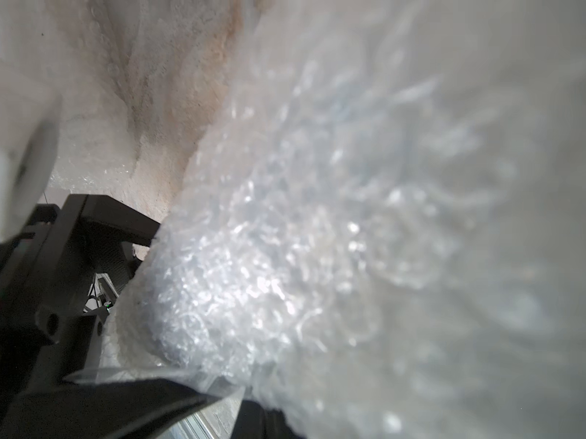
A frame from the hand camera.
[request] In terms of depth, which comes first from the camera: the spot at pixel (269,411) or the spot at pixel (136,113)? Reply in plain English.
[reply] The spot at pixel (269,411) sits closer.
[request] In terms of depth, which comes first from the camera: the spot at pixel (241,28) or the spot at pixel (66,34)? Reply in plain English.
[reply] The spot at pixel (241,28) sits closer.
[request] Find the distance between the spot at pixel (75,63) and the camera. Reply in plain English.
[reply] Looks like 16.7 cm.
[request] what is distance of the spot at pixel (147,63) to the camera
Reply in plain English.
[reply] I'd estimate 16.8 cm.
[request] Estimate the distance from the camera to the spot at pixel (108,115). Reply in plain English.
[reply] Depth: 18.2 cm.
